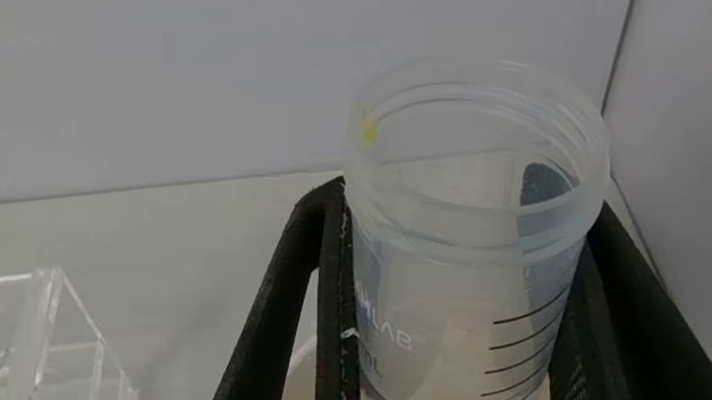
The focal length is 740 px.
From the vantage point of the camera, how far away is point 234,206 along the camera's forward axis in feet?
1.052

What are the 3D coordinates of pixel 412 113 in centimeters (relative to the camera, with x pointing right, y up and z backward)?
(0.9, 1.4, -12.0)

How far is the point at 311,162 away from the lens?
0.328 metres

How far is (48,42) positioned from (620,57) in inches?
8.58

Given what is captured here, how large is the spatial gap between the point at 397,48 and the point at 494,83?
0.172 m

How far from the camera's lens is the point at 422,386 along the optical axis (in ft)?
0.366

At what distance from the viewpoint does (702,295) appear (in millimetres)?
246

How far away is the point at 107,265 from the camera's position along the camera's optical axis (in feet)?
0.992

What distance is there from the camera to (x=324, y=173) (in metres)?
0.331

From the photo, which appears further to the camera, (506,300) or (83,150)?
(83,150)

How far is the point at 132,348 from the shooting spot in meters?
0.276

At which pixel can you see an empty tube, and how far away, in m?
(473, 266), 0.096 m

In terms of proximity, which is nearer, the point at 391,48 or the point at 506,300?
the point at 506,300

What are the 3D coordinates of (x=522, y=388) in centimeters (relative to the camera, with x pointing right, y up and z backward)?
(2.6, -2.9, -11.4)

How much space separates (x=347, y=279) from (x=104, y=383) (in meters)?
0.175

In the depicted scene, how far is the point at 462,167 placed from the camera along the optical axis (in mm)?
125

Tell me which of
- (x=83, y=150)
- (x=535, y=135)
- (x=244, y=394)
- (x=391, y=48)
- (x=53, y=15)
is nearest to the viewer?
(x=244, y=394)

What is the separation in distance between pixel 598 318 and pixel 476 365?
0.021 meters
